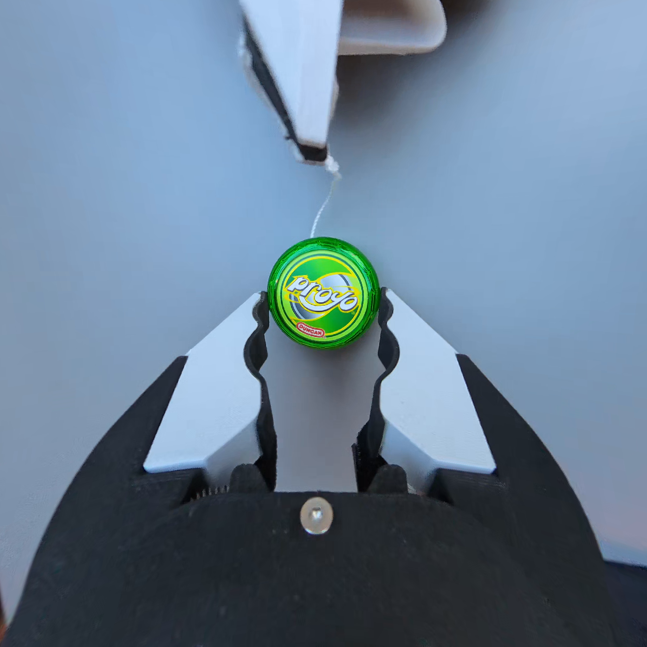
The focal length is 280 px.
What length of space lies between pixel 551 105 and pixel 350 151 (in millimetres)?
95

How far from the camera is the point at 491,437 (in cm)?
6.7

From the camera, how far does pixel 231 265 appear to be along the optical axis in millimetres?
168

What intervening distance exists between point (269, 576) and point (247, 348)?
6.2cm

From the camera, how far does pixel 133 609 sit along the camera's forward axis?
41 millimetres

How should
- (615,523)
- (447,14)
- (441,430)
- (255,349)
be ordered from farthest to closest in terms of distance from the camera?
(615,523) → (447,14) → (255,349) → (441,430)

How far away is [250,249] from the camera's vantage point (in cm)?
16.4

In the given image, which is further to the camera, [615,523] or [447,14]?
[615,523]

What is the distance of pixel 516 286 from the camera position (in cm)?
15.2

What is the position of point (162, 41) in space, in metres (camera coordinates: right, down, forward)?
(-0.083, -0.144, 0.143)

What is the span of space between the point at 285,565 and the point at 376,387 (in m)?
0.046

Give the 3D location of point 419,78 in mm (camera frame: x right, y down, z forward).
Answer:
(47, -118, 134)

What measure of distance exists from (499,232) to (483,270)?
21 millimetres

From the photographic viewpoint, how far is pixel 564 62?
126 mm

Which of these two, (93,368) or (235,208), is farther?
(93,368)

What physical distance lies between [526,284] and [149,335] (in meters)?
0.226

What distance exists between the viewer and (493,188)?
142mm

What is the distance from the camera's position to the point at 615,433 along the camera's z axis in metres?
0.164

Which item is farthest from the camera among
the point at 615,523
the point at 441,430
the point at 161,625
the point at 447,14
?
the point at 615,523

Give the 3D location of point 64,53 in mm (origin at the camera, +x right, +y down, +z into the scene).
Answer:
(-138, -144, 150)

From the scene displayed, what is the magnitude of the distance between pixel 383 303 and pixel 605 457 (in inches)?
6.79

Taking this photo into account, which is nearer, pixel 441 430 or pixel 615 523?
pixel 441 430

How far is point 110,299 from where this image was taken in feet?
0.597
